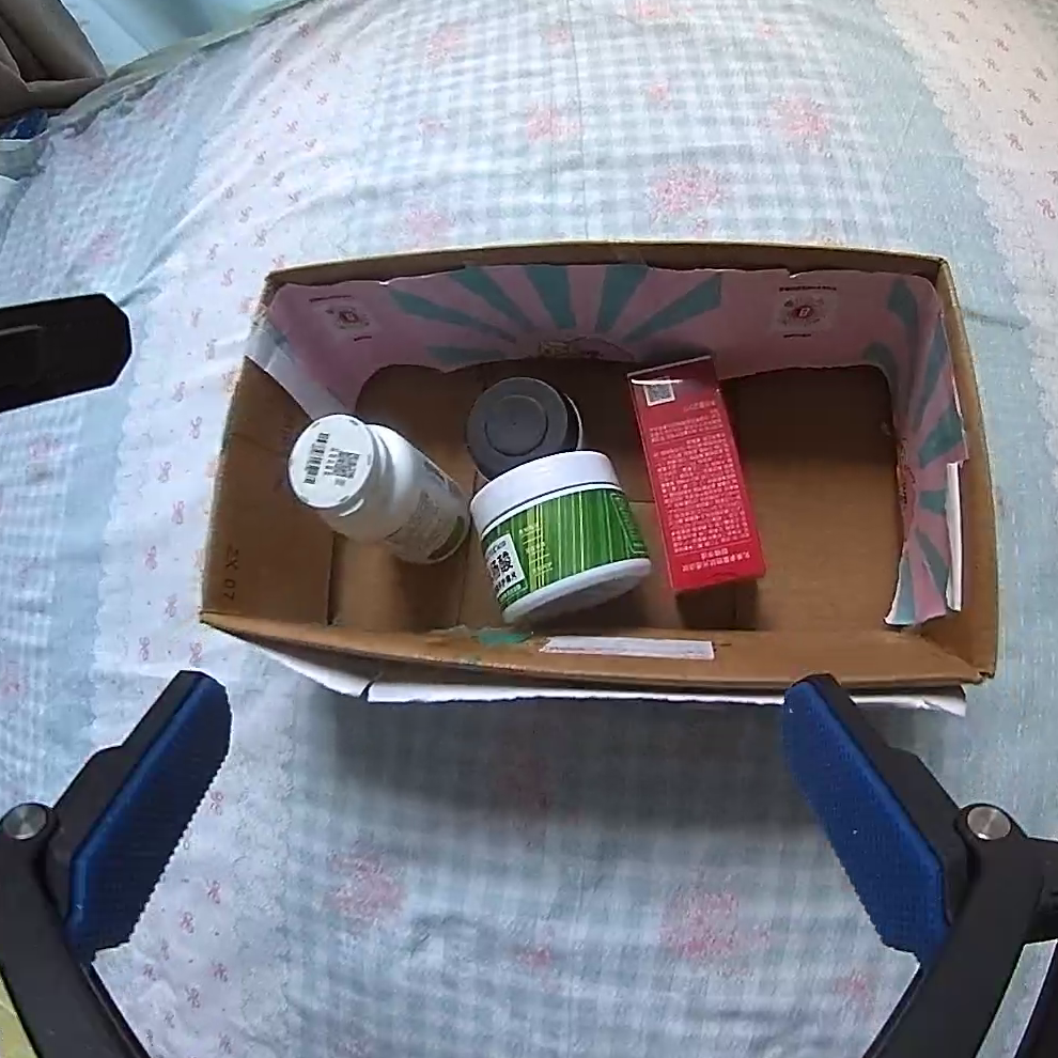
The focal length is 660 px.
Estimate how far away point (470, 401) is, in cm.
35.2
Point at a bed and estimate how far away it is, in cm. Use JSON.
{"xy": [607, 86], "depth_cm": 39.2}
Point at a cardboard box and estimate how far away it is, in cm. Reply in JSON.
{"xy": [586, 657], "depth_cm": 22.7}
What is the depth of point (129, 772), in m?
0.081
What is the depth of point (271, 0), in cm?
75.0
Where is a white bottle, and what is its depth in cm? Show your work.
Location: (383, 492)
Edges: (344, 535), (413, 446)
Apparent span = sqrt((413 - 344)^2 + (535 - 446)^2) = 113 px
True span: about 4.6 cm
Depth = focal length * true span / apparent span = 660 * 4.6 / 113 = 26.9 cm
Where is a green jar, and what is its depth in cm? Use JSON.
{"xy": [564, 545], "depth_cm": 25.7}
